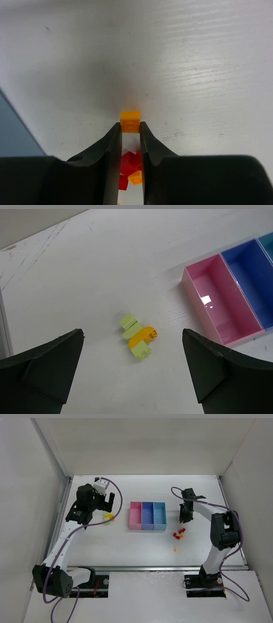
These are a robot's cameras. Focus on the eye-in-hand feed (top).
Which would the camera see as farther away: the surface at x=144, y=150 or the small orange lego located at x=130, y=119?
the small orange lego located at x=130, y=119
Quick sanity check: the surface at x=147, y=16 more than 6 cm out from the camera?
yes
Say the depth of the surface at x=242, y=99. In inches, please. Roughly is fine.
6 in
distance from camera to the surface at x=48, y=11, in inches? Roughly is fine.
4 in
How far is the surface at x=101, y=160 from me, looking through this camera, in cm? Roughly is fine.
7 cm
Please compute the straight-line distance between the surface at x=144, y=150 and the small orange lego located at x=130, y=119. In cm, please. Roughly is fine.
5 cm
